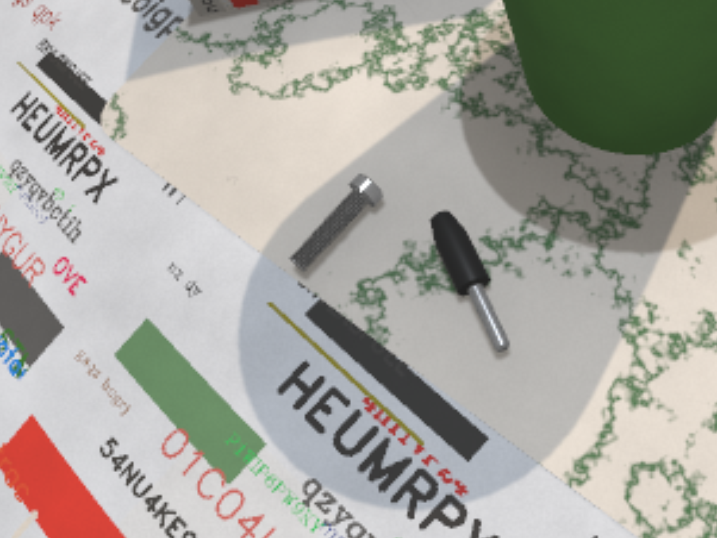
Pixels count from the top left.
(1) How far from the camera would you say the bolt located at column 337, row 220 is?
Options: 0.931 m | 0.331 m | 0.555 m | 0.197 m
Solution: 0.197 m
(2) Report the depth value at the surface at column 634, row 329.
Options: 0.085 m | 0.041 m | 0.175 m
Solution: 0.175 m
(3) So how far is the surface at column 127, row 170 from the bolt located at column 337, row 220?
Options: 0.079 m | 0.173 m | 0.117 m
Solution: 0.079 m
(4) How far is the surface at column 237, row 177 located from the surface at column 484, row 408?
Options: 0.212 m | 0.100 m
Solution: 0.100 m
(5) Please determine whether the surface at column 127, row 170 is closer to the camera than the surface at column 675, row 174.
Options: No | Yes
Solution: No
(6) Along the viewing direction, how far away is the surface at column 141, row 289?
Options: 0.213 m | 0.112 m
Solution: 0.213 m
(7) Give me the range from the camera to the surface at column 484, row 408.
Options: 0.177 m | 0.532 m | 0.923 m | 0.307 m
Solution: 0.177 m
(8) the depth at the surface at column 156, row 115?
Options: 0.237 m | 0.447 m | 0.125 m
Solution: 0.237 m
